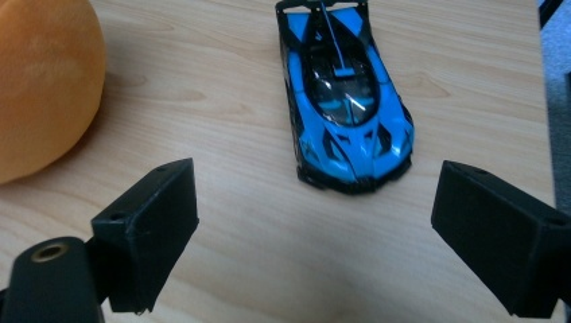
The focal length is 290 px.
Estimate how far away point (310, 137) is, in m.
0.161
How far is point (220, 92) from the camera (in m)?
0.212
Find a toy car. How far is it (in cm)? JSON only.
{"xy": [349, 116], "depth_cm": 16.7}
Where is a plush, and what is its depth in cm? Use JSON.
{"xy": [53, 43], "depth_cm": 13.9}
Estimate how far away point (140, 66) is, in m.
0.230
